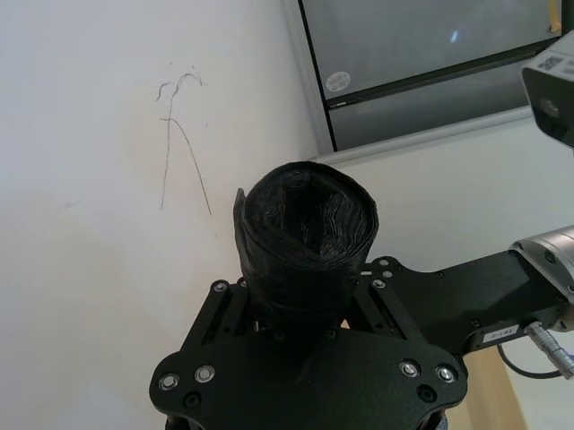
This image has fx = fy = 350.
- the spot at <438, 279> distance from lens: 22 centimetres
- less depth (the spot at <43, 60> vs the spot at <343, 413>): the spot at <343, 413>
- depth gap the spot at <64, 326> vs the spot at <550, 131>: 3 centimetres
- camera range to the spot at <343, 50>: 126 centimetres
